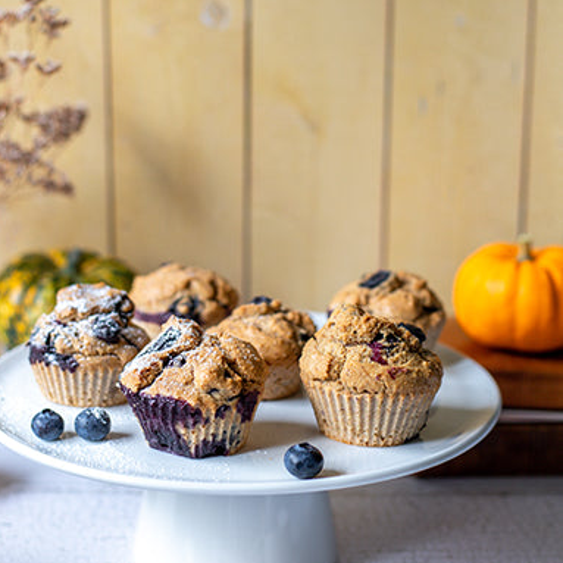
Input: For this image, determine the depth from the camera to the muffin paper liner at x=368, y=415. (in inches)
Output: It's 30.9 in away.
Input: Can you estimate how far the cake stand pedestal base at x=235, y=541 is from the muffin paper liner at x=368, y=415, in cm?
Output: 10.4 cm or so.
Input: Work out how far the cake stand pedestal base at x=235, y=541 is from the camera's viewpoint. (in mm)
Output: I'd say 815 mm.
